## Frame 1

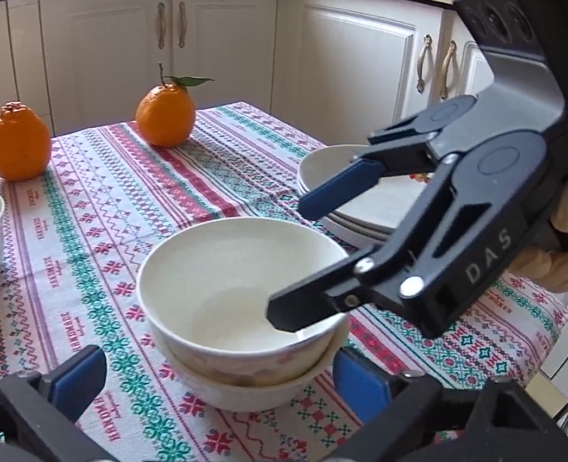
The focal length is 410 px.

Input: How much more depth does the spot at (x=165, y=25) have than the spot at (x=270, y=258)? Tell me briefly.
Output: I'd say 776 mm.
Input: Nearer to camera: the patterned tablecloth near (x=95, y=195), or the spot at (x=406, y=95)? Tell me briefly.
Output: The patterned tablecloth near (x=95, y=195) sits closer.
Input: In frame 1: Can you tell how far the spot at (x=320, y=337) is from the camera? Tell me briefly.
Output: Maybe 169 mm.
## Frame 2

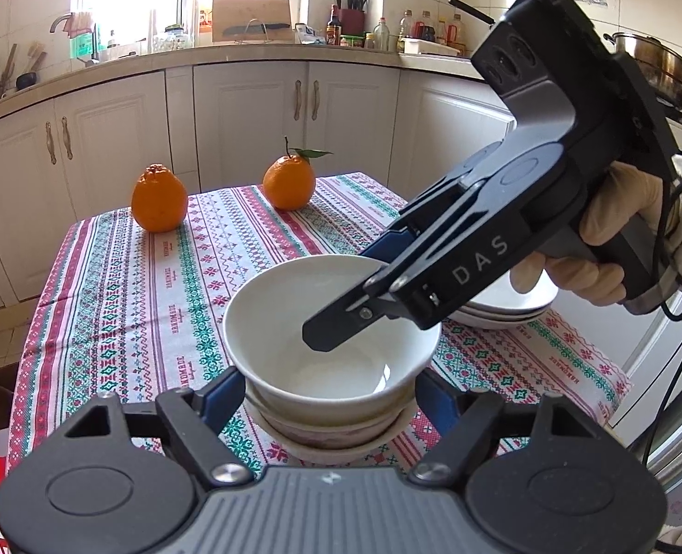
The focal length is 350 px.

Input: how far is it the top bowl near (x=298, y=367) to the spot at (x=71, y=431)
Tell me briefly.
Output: It's about 134 mm.
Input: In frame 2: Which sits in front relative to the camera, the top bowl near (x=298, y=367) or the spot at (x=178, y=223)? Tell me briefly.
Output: The nearer one is the top bowl near (x=298, y=367).
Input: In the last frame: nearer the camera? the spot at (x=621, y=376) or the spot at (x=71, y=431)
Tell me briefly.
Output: The spot at (x=71, y=431).
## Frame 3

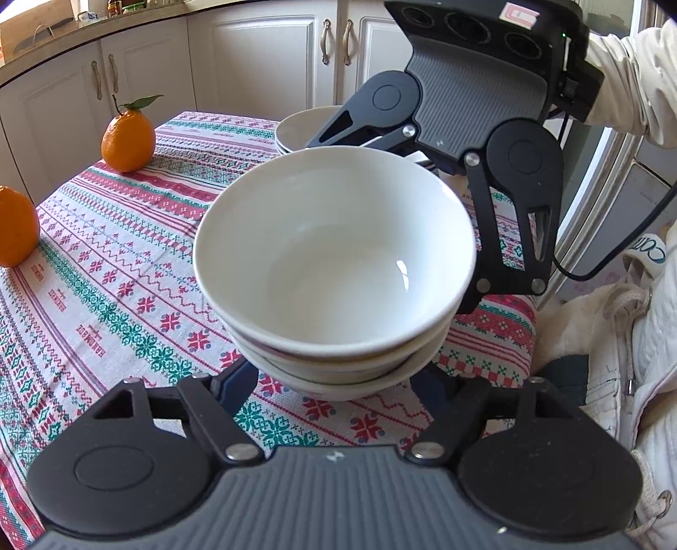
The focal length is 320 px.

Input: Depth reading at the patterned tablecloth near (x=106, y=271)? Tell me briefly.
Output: 211 mm or so.
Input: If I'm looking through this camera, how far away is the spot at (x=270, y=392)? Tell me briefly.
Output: The camera is 159 mm from the spot at (x=270, y=392).
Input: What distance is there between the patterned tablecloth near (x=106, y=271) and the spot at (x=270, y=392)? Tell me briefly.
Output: I'd say 177 mm.
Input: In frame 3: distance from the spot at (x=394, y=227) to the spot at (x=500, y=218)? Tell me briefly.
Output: Roughly 192 mm in a straight line.
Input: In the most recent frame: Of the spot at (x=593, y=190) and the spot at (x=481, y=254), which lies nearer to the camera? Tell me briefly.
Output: The spot at (x=481, y=254).
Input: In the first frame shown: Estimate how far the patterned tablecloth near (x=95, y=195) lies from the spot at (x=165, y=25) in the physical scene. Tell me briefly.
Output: Best guess: 843 mm.
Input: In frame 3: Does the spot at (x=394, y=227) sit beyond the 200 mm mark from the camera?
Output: No
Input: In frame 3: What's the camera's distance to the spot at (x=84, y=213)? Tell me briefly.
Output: Around 266 mm.
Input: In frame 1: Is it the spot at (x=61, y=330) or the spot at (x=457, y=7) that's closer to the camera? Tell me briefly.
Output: That would be the spot at (x=457, y=7).
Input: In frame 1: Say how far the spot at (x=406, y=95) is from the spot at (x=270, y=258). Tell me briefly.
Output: Approximately 833 mm.
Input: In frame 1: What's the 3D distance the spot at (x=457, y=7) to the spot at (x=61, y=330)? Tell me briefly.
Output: ~301 mm
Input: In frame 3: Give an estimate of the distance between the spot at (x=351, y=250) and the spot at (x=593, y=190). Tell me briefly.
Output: 613 mm or so.
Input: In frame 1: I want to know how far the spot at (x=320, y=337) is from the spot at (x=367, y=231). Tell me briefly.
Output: Roughly 153 mm in a straight line.
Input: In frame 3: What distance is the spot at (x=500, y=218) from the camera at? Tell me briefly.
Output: About 277 mm from the camera.
